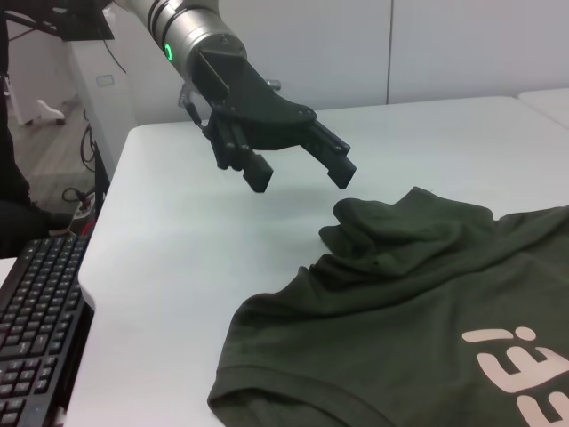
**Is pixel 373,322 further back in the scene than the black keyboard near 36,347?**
No.

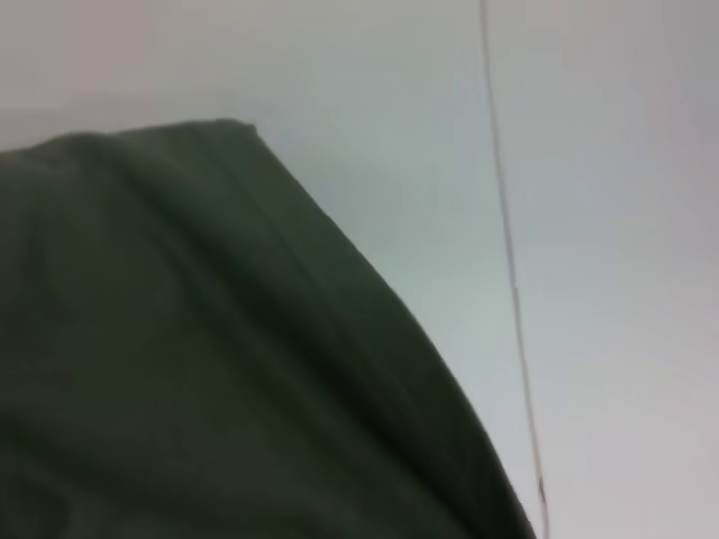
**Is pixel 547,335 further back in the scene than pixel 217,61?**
Yes.

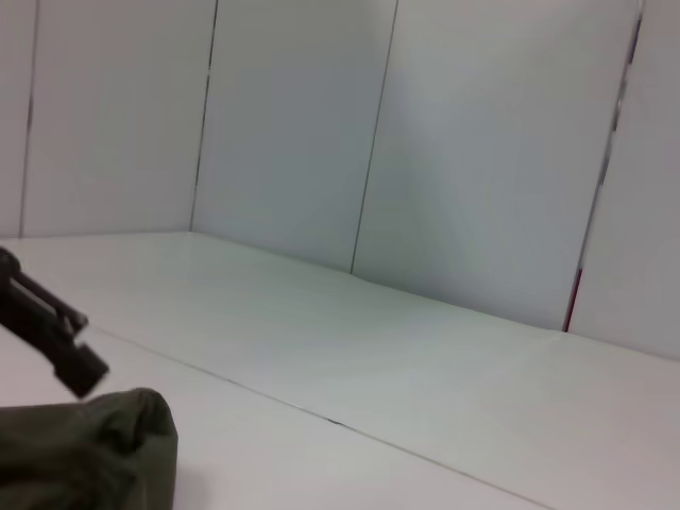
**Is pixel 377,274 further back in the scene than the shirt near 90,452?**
Yes.

